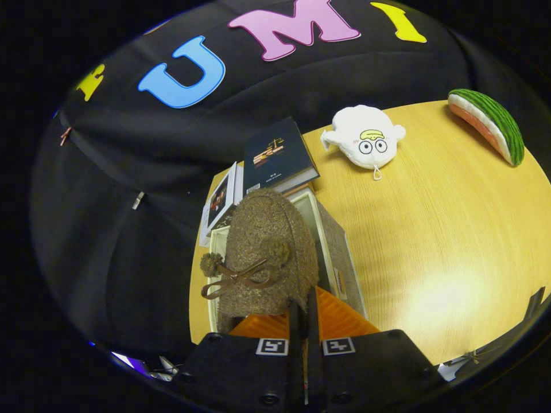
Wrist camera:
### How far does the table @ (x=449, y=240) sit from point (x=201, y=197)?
approx 108.7 centimetres

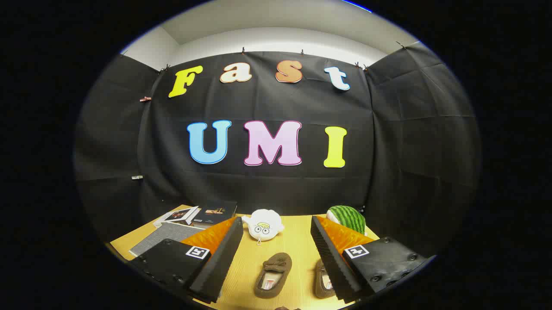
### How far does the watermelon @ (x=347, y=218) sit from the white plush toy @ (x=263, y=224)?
approx 35.5 centimetres

